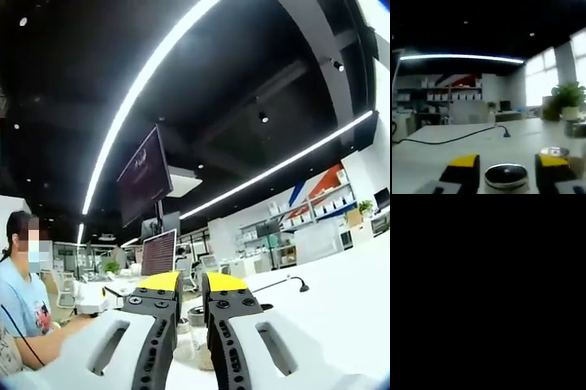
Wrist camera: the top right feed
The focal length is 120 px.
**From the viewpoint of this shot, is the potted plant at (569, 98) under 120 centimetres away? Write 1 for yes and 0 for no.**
1

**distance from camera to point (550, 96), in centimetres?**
The depth is 106.7 centimetres.

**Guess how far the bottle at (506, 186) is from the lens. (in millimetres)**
It's 87 millimetres away.

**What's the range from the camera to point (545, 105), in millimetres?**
Roughly 1132 millimetres from the viewpoint.

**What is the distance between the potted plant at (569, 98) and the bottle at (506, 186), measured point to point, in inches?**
It comes to 40.2 inches.

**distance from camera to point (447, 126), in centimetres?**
Somewhere near 98.3 centimetres.

